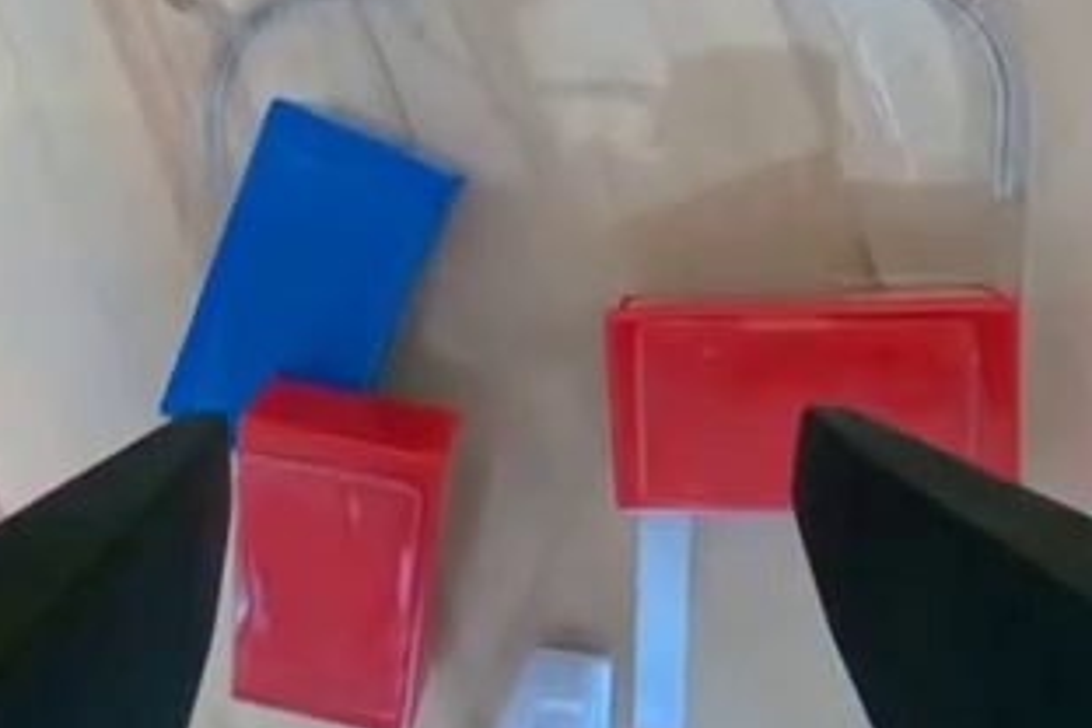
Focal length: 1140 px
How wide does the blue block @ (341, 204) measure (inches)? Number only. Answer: 1.4
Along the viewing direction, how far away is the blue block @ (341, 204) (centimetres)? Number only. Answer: 19.9
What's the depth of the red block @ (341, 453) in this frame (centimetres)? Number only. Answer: 18.8
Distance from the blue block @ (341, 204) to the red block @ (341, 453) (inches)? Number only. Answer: 1.7
